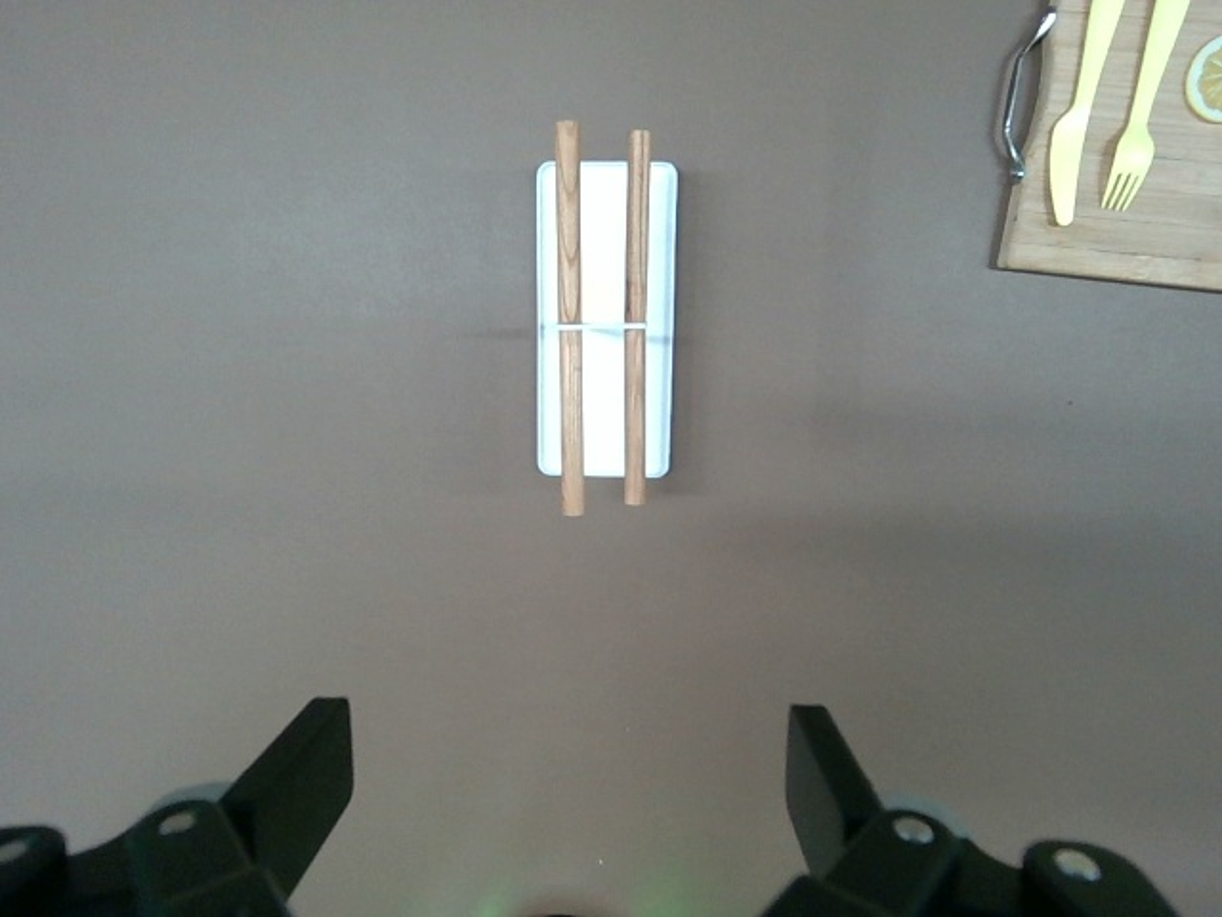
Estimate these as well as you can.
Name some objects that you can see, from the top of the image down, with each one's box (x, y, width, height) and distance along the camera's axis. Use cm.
1. wooden tray: [997, 0, 225, 290], 53.8 cm
2. yellow knife: [1048, 0, 77, 225], 52.3 cm
3. yellow fork: [1102, 0, 88, 210], 52.2 cm
4. wooden stick: [556, 120, 28, 396], 43.5 cm
5. wooden stick: [624, 130, 27, 376], 45.5 cm
6. white rectangular tray: [537, 162, 141, 316], 55.0 cm

